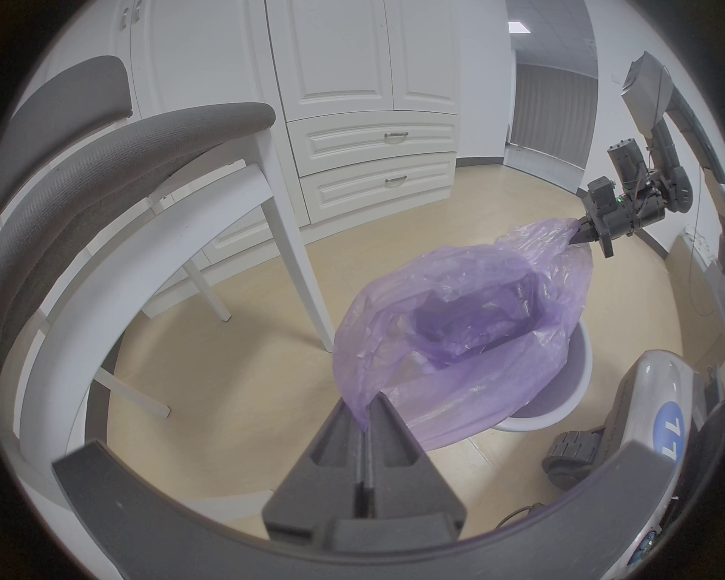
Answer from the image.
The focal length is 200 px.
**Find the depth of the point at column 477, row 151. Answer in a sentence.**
The range from the camera to the point at column 477, row 151 is 148.9 cm.

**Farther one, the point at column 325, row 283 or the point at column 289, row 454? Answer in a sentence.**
Between the point at column 325, row 283 and the point at column 289, row 454, the one lying at greater depth is the point at column 325, row 283.

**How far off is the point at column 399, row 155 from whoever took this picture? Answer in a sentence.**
The camera is separated from the point at column 399, row 155 by 68.3 cm.

